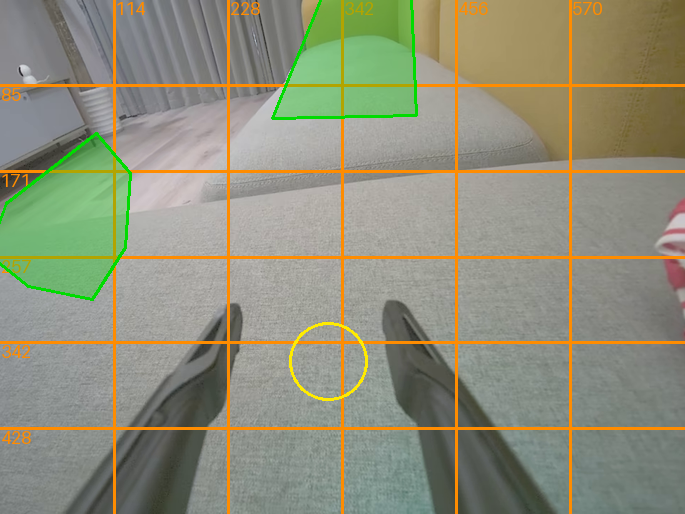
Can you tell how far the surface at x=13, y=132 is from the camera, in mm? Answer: Close to 1898 millimeters.
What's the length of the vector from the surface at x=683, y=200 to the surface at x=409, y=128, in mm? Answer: roughly 448 millimeters
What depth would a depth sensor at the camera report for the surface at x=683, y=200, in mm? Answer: That's 162 millimeters.
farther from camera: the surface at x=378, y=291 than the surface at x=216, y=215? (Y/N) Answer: N
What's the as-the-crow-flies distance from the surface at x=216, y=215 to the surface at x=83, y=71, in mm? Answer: Straight line: 3385 millimeters.
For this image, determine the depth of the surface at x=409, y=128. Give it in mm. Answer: Roughly 573 millimeters from the viewpoint.
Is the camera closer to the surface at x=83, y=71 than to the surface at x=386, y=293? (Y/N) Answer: N
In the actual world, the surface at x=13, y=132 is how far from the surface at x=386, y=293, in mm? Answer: My estimate is 2695 millimeters.
